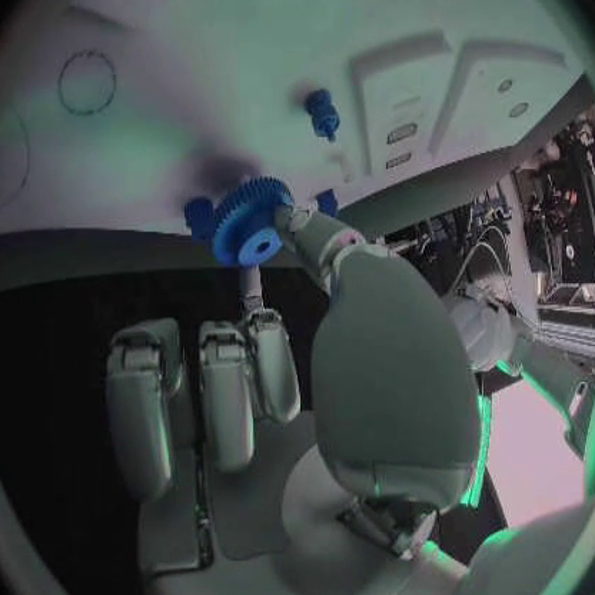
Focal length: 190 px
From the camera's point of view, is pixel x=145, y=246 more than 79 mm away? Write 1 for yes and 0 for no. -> 1
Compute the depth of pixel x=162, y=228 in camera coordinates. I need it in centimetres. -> It's about 12.9 cm away.
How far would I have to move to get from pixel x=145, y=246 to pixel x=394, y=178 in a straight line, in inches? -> The distance is about 10.7 in.
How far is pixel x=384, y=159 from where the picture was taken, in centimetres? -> I'd estimate 14.7 cm.
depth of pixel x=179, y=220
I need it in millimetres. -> About 133 mm.
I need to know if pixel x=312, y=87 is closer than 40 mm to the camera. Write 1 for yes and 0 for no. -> 0
